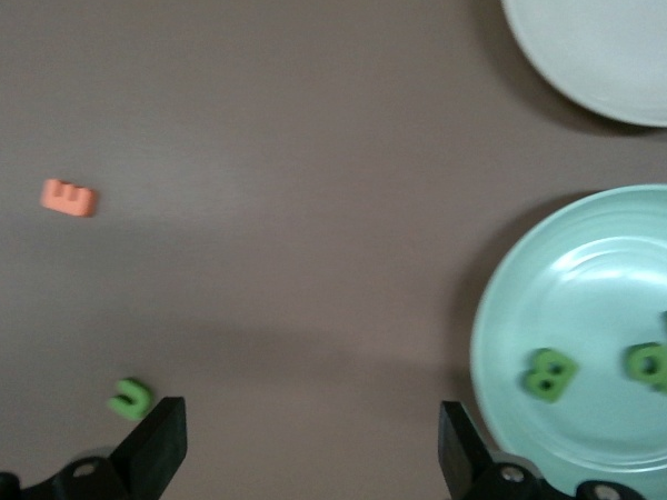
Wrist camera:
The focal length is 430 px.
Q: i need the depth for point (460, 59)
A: 278 millimeters
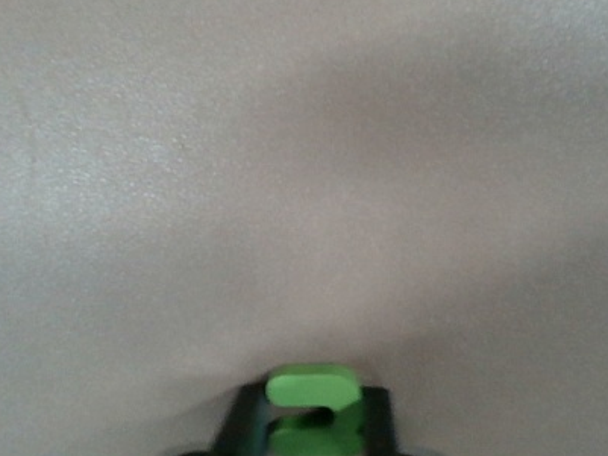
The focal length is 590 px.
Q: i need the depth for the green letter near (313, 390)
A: 151 millimeters
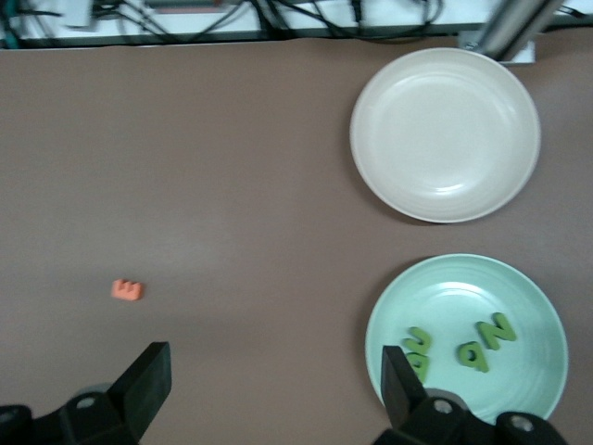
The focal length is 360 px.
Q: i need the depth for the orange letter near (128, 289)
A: 427 millimeters
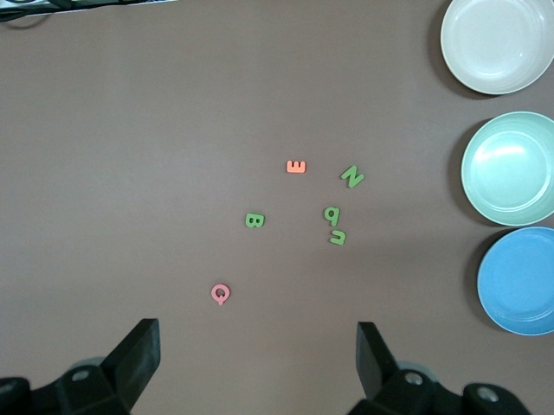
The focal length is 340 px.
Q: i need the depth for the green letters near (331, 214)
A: 612 millimeters
